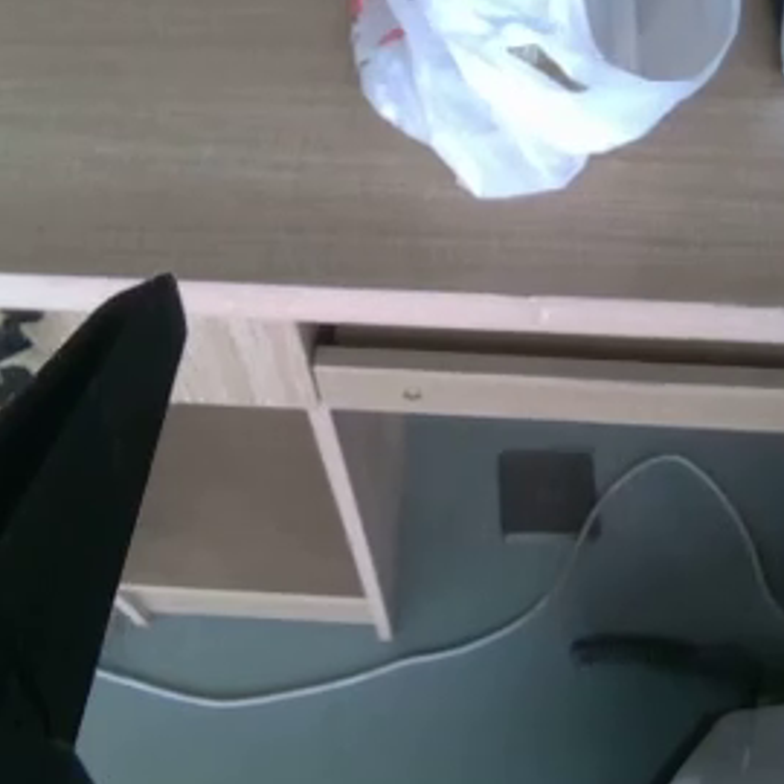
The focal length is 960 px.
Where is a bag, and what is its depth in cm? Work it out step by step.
Position in the image: (625, 15)
Edge pixels: (352, 0), (738, 0)
Apparent size = 738 - 352 = 386 px
Physical size ≈ 19.7 cm
Distance = focal length × physical size / apparent size = 960 × 19.7 / 386 = 49.0 cm
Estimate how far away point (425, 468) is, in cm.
114.1
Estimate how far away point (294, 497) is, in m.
1.01
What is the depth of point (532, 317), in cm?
44.2
